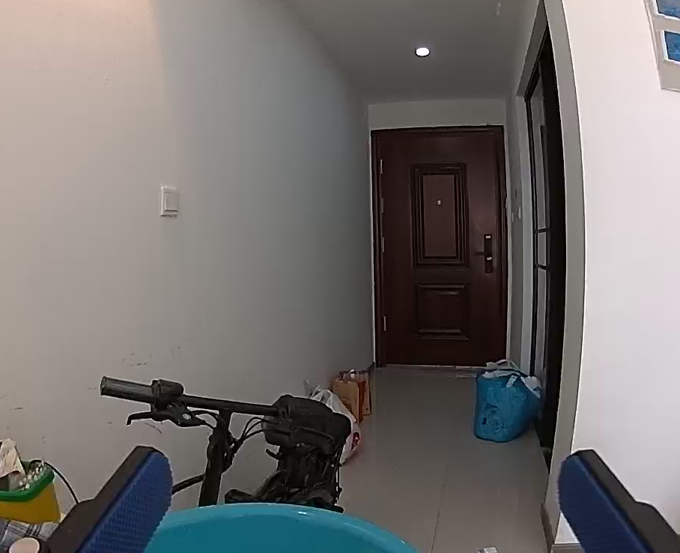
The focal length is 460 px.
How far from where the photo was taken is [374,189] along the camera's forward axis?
4.213 metres

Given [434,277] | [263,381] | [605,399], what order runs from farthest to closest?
[434,277] → [263,381] → [605,399]

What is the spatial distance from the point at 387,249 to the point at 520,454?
7.794ft

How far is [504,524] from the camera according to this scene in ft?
5.352

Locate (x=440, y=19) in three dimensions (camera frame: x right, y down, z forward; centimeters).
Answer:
(57.6, -155.2, 240.5)

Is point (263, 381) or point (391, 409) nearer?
point (263, 381)

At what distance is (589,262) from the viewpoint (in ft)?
4.199

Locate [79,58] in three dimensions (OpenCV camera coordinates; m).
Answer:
(-0.672, -0.576, 0.958)

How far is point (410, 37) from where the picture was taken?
2703 mm

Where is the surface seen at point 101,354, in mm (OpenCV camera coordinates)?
(-634, 194, 1092)

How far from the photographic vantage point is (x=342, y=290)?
331.1 centimetres

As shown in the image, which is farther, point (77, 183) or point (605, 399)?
point (605, 399)

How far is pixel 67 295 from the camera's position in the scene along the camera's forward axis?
984mm

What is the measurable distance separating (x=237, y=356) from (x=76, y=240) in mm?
945

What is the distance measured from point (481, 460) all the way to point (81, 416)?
1.996m

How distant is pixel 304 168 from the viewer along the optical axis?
8.371 feet

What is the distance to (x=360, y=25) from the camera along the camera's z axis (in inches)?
100.65

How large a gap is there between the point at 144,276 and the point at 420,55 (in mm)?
2592

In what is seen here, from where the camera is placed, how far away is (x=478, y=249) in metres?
3.979

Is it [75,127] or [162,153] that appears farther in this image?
[162,153]

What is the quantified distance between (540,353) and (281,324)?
5.379 feet

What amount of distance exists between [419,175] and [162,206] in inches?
121.67

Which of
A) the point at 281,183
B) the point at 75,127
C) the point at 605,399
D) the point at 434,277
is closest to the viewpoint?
the point at 75,127
